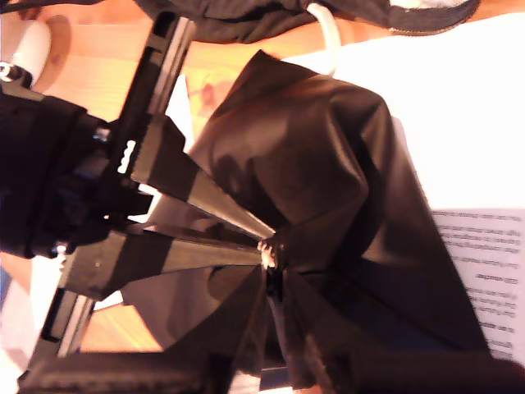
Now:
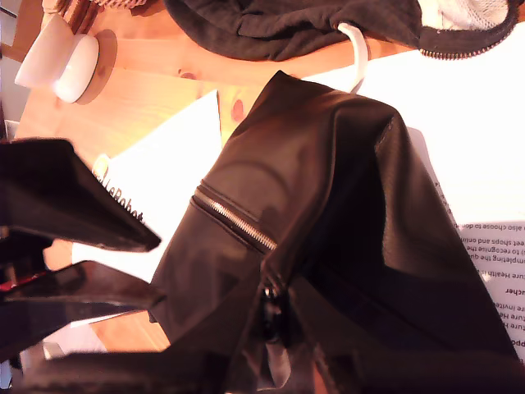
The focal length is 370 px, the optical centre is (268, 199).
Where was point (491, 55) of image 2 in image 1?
[458, 33]
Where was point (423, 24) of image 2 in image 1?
[392, 3]
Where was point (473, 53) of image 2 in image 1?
[441, 30]
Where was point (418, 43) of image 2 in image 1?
[388, 22]
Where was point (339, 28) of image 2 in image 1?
[308, 9]
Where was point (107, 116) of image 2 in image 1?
hidden
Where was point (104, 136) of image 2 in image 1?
hidden
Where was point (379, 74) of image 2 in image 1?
[350, 54]
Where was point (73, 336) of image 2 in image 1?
hidden
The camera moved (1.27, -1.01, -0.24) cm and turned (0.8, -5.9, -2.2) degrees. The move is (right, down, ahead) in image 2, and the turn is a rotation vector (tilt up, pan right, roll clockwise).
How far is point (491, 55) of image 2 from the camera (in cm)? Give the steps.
Same point in image 1: (458, 33)
Lens distortion: small
Corrected for the turn = (458, 33) rotated by (-0.8, 5.9, 2.2) degrees = (514, 38)
Disparity in x = 514 − 491 = 23 px
Pixels from centre = 514 − 268 = 246 px
Depth = (focal length × move right − pixels from centre × move ahead) / disparity = (370 × 1.27 − 246 × (-0.24)) / 23 = (469.9 − (-59.04)) / 23 = 528.94 / 23 = 23.0 cm
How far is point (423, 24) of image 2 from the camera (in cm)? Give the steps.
Same point in image 1: (392, 3)
Lens distortion: small
Corrected for the turn = (392, 3) rotated by (-0.8, 5.9, 2.2) degrees = (443, 7)
Disparity in x = 443 − 423 = 20 px
Pixels from centre = 443 − 268 = 175 px
Depth = (focal length × move right − pixels from centre × move ahead) / disparity = (370 × 1.27 − 175 × (-0.24)) / 20 = (469.9 − (-42)) / 20 = 511.9 / 20 = 25.6 cm
